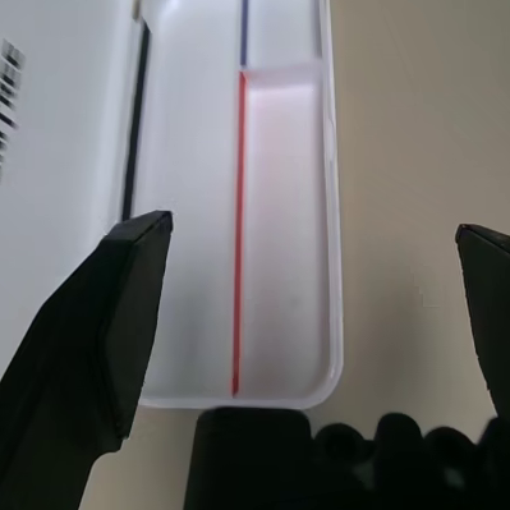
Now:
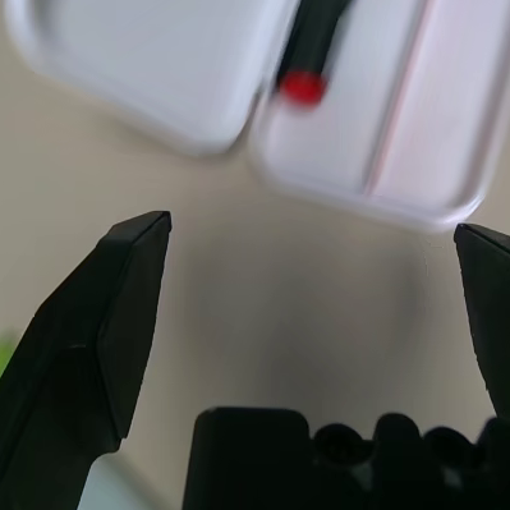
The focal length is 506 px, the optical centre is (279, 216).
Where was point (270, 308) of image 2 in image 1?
out of view
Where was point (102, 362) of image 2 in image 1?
on the gripper
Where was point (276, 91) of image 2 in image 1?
hidden
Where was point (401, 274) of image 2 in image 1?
hidden
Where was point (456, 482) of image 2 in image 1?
on the gripper
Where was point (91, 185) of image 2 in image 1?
out of view
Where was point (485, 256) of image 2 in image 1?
on the gripper
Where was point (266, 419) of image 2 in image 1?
on the gripper
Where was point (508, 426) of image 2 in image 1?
on the gripper
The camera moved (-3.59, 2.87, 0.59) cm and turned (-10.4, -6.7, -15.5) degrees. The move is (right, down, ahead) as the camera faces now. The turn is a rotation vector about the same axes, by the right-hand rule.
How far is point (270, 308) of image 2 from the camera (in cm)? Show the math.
In image 1: out of view, so can't triangulate
Depth by eye ≈ 18.6 cm
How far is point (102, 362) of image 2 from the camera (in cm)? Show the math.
In image 1: it moves with the camera, so can't triangulate
Depth by eye ≈ 8.0 cm
